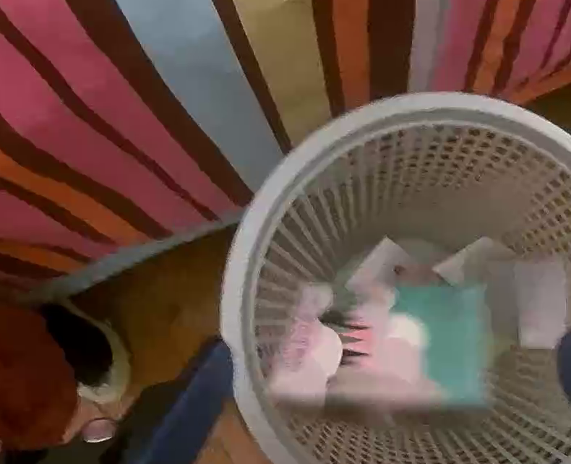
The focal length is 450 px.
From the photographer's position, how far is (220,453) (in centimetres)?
41.7

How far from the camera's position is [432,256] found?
394 millimetres

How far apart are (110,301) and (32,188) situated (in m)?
0.30

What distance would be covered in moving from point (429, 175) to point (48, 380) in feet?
1.02

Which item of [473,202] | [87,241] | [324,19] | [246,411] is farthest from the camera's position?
[473,202]

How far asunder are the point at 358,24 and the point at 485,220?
0.682ft

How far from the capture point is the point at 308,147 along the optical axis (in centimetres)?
22.7

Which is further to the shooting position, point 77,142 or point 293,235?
point 293,235

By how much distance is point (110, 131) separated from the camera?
7.03 inches

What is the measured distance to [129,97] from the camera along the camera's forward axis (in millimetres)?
167

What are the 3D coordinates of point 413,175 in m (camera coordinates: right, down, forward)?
(0.086, -0.039, 0.288)

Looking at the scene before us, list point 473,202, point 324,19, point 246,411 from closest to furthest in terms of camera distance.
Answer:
point 324,19, point 246,411, point 473,202

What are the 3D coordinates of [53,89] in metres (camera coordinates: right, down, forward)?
(-0.091, -0.052, 0.146)

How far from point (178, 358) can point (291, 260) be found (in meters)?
0.24

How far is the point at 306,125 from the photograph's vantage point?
0.778ft

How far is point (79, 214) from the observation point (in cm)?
22.2

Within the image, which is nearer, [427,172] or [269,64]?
[269,64]

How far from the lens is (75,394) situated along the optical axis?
1.022ft

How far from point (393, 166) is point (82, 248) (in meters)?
0.20

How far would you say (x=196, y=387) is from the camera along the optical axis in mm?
96

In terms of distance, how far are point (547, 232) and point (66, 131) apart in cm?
29.7

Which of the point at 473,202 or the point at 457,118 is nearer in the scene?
the point at 457,118

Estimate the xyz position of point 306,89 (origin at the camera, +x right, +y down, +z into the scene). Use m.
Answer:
(0.008, -0.069, 0.208)
